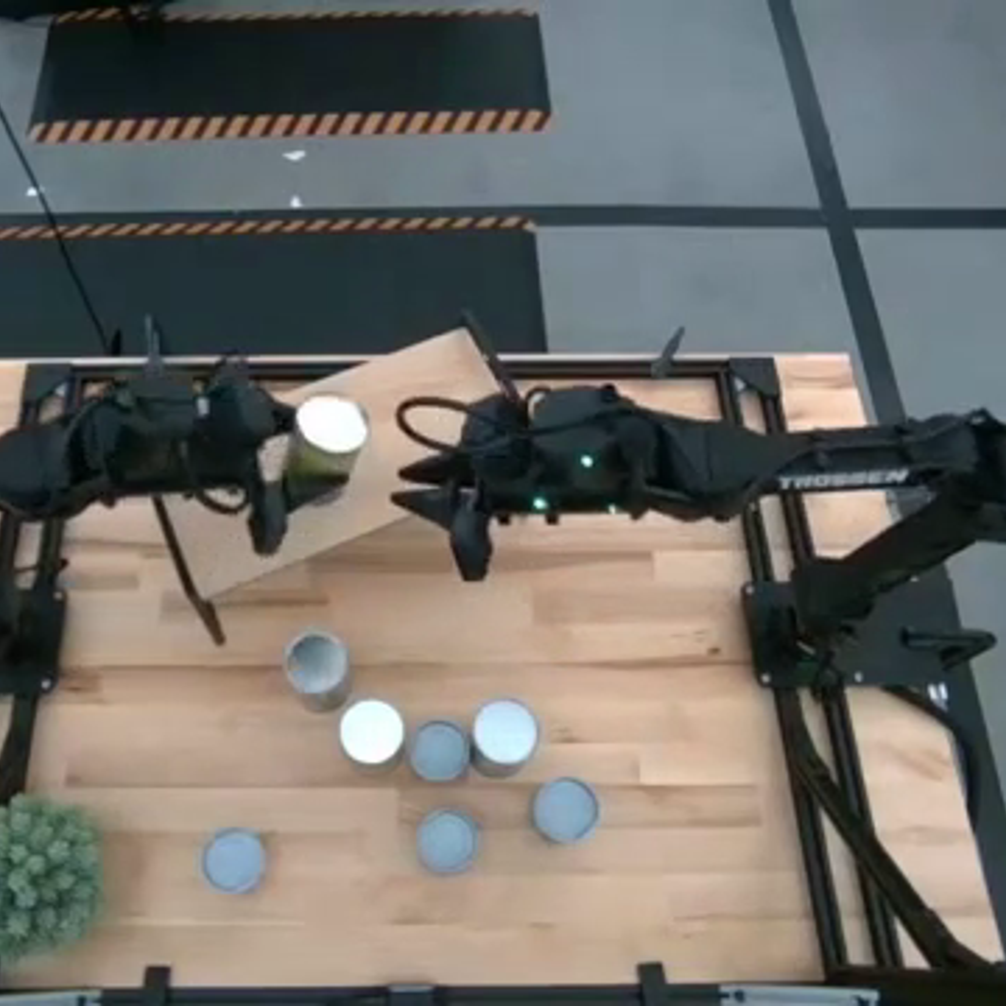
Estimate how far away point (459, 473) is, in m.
0.809
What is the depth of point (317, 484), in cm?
80.7
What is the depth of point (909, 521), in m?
0.789
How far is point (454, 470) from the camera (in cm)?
80.7
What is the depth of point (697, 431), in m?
0.697
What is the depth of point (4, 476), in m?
0.708
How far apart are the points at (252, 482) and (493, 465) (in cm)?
22.3
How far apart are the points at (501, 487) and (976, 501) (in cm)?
35.5
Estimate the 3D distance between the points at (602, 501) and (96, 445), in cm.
41.1
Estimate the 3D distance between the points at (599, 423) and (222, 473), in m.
0.329
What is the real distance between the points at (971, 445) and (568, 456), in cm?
29.3
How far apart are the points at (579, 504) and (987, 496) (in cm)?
29.6
